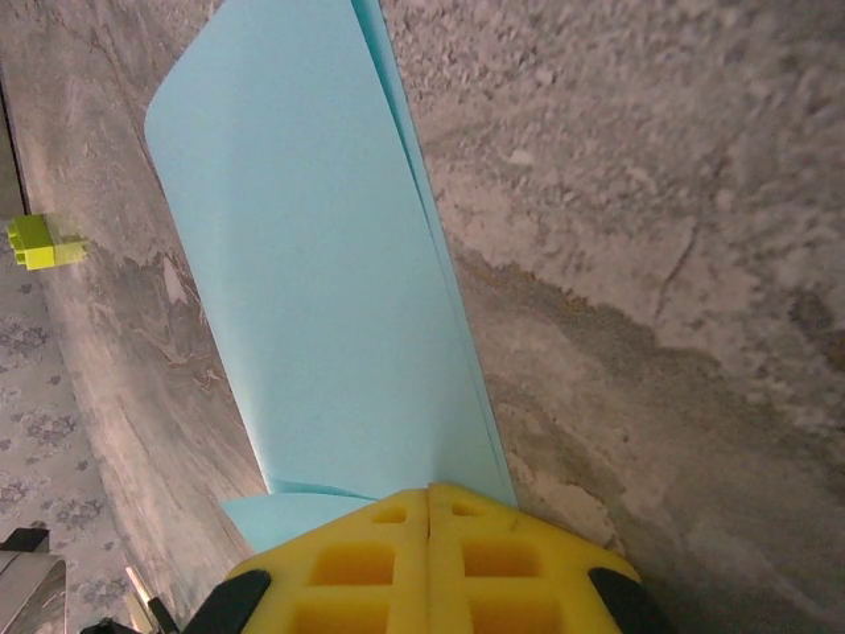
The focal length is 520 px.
the paper @ 283,139 left-right relation to gripper:
left
TCP approach offset of the paper @ 283,139:
3.9 cm
